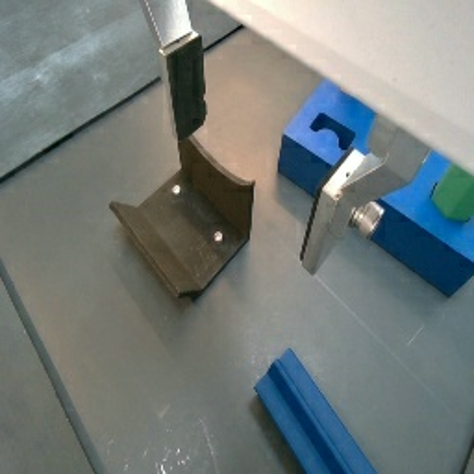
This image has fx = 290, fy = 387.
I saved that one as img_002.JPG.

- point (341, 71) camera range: 7 cm.
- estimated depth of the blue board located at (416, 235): 30 cm.
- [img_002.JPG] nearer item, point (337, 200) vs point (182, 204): Point (337, 200).
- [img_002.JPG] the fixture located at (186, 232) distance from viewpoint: 34 cm.
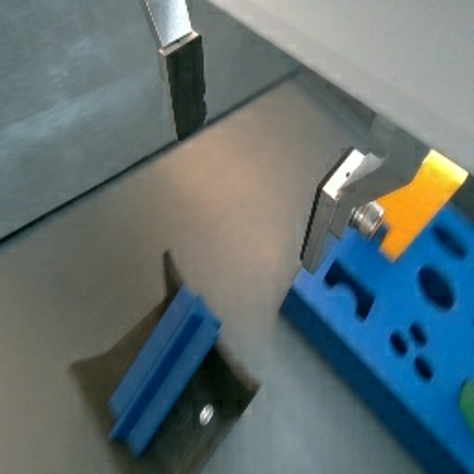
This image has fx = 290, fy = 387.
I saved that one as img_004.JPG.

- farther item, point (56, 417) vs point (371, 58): Point (56, 417).
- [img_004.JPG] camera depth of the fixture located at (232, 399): 27 cm.
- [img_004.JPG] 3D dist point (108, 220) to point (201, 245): 11 cm.
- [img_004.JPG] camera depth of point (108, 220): 35 cm.
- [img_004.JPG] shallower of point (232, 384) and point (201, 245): Point (232, 384).
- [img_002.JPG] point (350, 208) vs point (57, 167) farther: Point (57, 167).
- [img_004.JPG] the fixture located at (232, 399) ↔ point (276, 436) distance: 5 cm.
